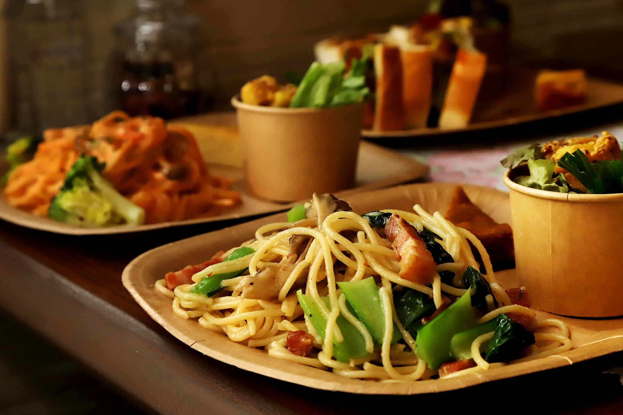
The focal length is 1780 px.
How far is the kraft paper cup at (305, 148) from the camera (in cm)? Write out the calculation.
Edges: (231, 104), (363, 104)
Physical span ≈ 9.0 cm
Span in the image = 363 - 231 = 132 px
Depth = focal length · physical span / span in the image = 1780 · 9.0 / 132 = 121.4 cm
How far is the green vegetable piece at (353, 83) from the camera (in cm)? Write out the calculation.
Edges: (365, 54), (340, 105)
Physical span ≈ 3.8 cm
Span in the image = √((365 - 340)² + (105 - 54)²) = 57 px
Depth = focal length · physical span / span in the image = 1780 · 3.8 / 57 = 118.7 cm
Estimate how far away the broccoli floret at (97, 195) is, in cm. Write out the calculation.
Edges: (47, 211), (144, 211)
Physical span ≈ 6.5 cm
Span in the image = 144 - 47 = 97 px
Depth = focal length · physical span / span in the image = 1780 · 6.5 / 97 = 119.3 cm
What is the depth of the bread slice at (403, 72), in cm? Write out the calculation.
Edges: (403, 25), (402, 130)
Physical span ≈ 8.3 cm
Span in the image = √((403 - 402)² + (130 - 25)²) = 105 px
Depth = focal length · physical span / span in the image = 1780 · 8.3 / 105 = 140.7 cm
